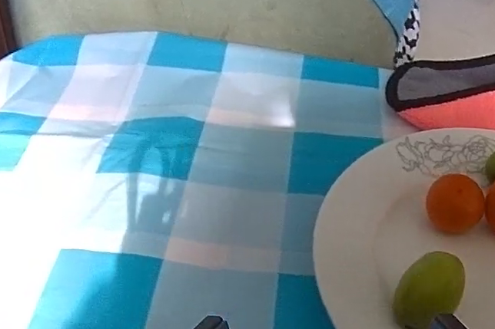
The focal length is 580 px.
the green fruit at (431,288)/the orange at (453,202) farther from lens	the orange
